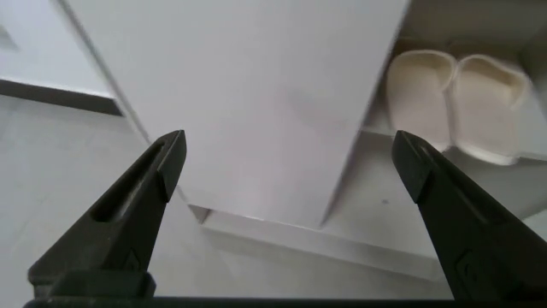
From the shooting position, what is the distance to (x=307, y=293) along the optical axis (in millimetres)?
565

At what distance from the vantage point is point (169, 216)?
673 millimetres

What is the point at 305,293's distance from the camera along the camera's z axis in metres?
0.565

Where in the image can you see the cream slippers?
(457, 98)
